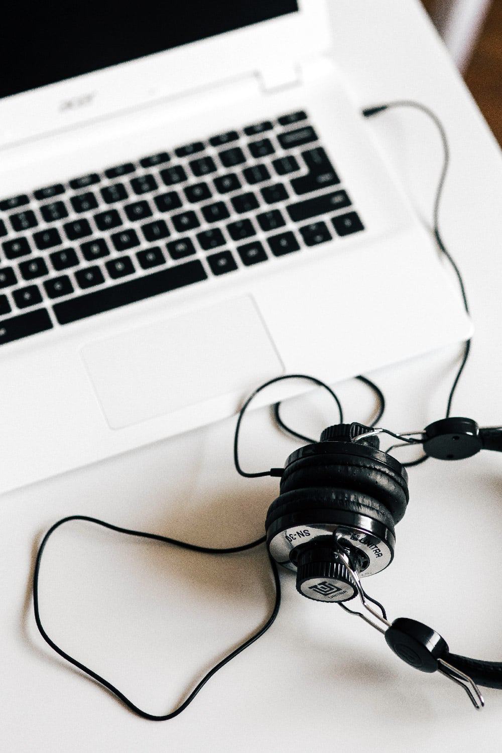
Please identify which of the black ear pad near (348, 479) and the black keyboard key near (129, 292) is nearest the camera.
The black ear pad
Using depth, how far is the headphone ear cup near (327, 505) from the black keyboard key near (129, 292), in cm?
19.0 cm
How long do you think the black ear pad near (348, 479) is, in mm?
65 mm
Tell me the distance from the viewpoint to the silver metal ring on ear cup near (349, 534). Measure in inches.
21.0 in
